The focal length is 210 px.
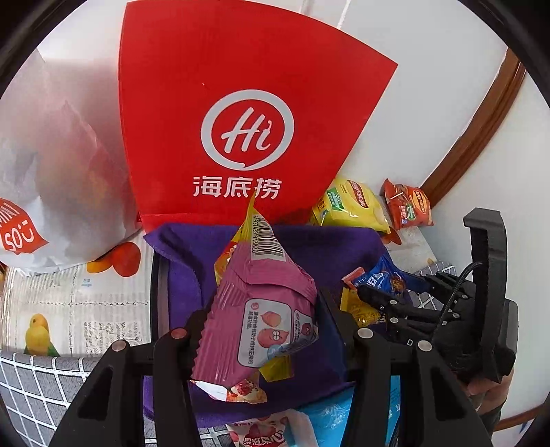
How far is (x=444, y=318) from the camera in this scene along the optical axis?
11.6 cm

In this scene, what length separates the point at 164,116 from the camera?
5.18 inches

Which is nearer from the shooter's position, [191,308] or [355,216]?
[191,308]

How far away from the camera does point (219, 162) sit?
188 mm

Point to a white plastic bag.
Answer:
(52, 155)

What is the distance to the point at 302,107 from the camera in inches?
6.14

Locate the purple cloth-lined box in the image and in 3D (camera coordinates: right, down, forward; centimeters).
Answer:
(309,248), at (5.6, 1.3, 30.2)

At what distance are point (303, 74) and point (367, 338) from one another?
0.18 metres

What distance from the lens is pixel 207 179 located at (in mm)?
200

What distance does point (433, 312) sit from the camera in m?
0.13

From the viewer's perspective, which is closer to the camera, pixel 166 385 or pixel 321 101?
pixel 166 385

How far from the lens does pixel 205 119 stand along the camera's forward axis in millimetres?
147

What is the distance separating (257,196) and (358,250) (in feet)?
0.63

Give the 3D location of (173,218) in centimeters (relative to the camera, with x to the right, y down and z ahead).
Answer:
(-11.3, -2.4, 22.7)

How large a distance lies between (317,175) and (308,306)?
6.71 inches

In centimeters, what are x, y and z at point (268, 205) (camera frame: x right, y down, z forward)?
(-0.3, -4.0, 24.9)

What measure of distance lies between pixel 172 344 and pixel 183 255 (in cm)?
17.6

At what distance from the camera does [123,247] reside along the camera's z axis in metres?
0.23

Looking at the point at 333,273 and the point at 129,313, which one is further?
the point at 333,273

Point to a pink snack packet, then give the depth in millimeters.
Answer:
[261, 309], 82 millimeters
